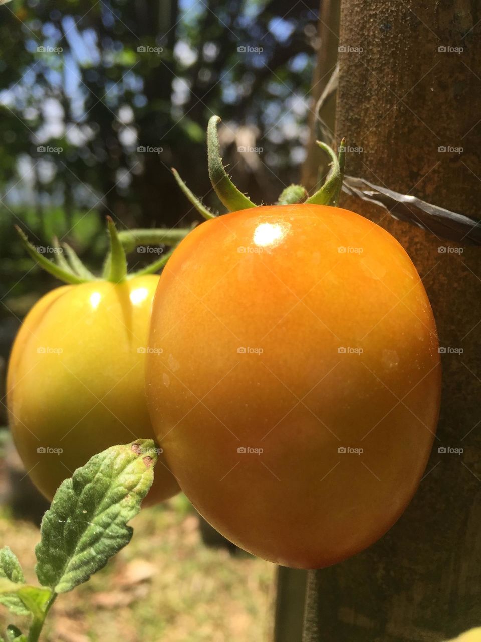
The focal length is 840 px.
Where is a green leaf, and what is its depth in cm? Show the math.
Location: (93, 515)
Edge pixels: (45, 586), (144, 440)
Apparent size = √((144 − 45)² + (586 − 440)²) = 176 px
Physical size ≈ 3.1 cm
Distance = focal length × physical size ÷ apparent size = 840 × 3.1 ÷ 176 = 14.8 cm
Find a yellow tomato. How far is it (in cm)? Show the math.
Location: (295, 378)
Edge pixels: (275, 206), (316, 566)
Apparent size = √((316 − 275)² + (566 − 206)²) = 362 px
Physical size ≈ 6.2 cm
Distance = focal length × physical size ÷ apparent size = 840 × 6.2 ÷ 362 = 14.4 cm
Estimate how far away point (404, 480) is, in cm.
14.7
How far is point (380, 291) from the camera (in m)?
0.144
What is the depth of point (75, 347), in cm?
17.2
